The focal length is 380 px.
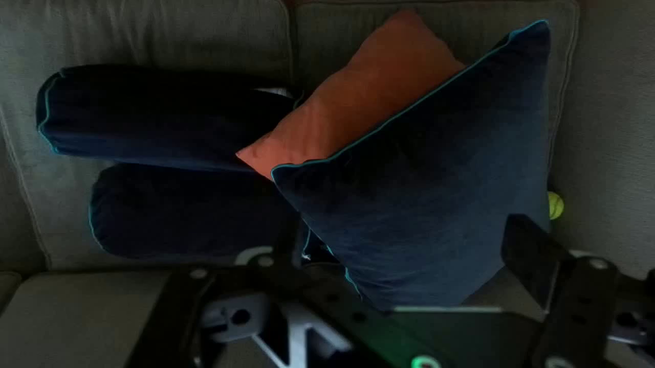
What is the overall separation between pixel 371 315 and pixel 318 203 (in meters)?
0.404

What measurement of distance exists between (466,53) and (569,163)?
12.36 inches

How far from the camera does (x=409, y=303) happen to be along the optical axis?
0.574 meters

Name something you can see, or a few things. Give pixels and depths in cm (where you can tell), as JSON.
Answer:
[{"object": "blue pillow", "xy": [435, 189], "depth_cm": 49.1}, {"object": "tennis ball", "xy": [555, 206]}]

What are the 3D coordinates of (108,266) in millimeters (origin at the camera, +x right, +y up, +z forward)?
(-479, -176, 809)

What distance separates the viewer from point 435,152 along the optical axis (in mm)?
484

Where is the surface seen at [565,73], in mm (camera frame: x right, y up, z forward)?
(456, 218, 729)

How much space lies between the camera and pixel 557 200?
790mm

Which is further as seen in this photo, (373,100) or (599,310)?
(373,100)

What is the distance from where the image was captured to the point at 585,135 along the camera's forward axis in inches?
28.62

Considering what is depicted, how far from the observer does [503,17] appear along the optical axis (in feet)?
2.272

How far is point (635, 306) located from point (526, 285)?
3.5cm

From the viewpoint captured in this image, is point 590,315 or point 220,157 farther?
point 220,157

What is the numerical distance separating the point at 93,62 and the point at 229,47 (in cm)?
24.1

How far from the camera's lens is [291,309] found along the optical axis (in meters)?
0.094

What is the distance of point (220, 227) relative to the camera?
2.314 ft

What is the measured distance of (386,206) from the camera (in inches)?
19.48

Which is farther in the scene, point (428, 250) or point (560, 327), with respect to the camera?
point (428, 250)
